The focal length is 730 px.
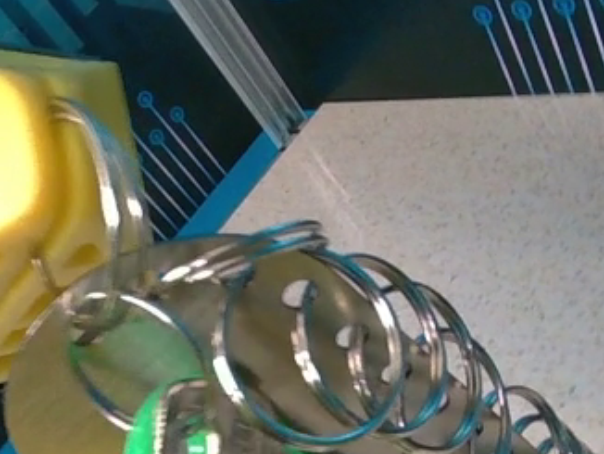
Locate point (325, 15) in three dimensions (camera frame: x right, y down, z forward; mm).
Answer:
(23, -212, 742)

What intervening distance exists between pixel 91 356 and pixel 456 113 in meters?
0.644

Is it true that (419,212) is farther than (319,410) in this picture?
Yes

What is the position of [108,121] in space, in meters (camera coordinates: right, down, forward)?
(-0.023, -0.012, 0.086)

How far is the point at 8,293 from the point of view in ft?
0.279

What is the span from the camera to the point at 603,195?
526mm

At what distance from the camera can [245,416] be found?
0.080m

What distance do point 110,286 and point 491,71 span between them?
0.628 meters

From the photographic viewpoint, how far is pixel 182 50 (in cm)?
82.3

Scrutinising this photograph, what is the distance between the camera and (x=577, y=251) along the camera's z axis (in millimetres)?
502

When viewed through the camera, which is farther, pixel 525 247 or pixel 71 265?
pixel 525 247

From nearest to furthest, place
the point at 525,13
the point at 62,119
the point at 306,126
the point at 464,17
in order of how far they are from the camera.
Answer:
the point at 62,119 → the point at 525,13 → the point at 464,17 → the point at 306,126

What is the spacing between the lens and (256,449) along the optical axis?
0.082m

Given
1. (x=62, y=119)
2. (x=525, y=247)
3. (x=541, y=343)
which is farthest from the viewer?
(x=525, y=247)

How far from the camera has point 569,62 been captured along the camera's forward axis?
602mm

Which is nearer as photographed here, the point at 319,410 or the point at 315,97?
the point at 319,410

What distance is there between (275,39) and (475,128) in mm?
272

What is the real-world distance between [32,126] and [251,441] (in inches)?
1.64

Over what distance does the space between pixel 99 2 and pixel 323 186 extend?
30.1 centimetres

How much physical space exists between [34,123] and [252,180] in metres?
0.770

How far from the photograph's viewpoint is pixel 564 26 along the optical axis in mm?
582

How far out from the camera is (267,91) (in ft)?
2.869

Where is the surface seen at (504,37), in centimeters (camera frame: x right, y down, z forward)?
(17.1, -15.9, 62.5)
